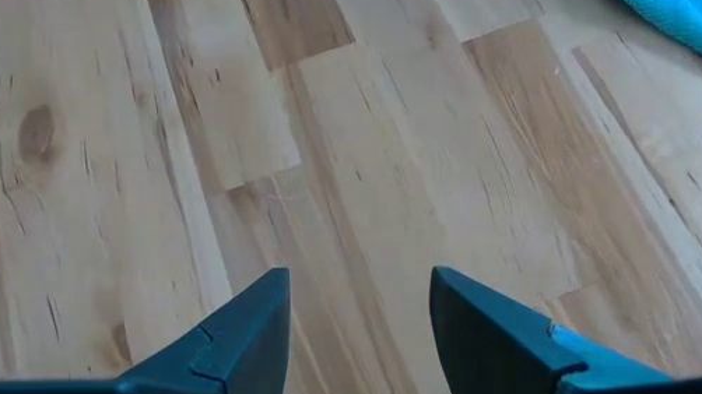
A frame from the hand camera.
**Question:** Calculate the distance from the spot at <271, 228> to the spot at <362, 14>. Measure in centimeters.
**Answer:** 11.4

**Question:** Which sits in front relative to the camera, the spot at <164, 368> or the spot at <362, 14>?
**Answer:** spot at <164, 368>

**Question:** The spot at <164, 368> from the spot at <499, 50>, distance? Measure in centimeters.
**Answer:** 20.2

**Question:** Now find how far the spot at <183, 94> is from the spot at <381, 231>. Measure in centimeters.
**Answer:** 11.0

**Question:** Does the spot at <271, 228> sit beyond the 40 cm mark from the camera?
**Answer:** no

